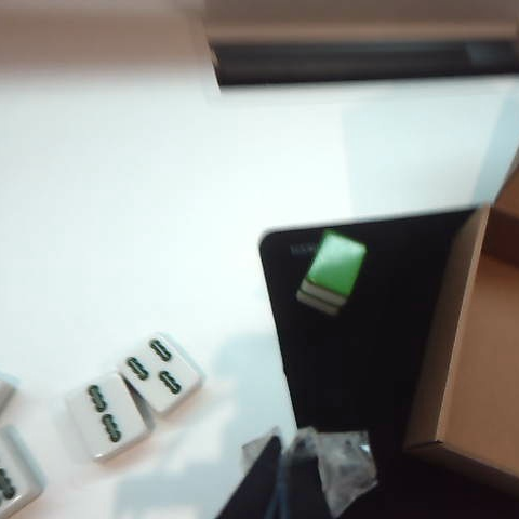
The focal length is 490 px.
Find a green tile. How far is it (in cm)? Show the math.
Pixel: (340, 256)
Edge pixels: (316, 254), (358, 271)
Size in the image = sqrt((358 - 316)^2 + (271 - 254)^2) = 45 px
True size ≈ 3.2 cm
Depth = focal length * true size / size in the image = 490 * 3.2 / 45 = 34.8 cm
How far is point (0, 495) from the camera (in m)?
0.262
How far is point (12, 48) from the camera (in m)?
0.430
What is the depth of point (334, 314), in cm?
37.2
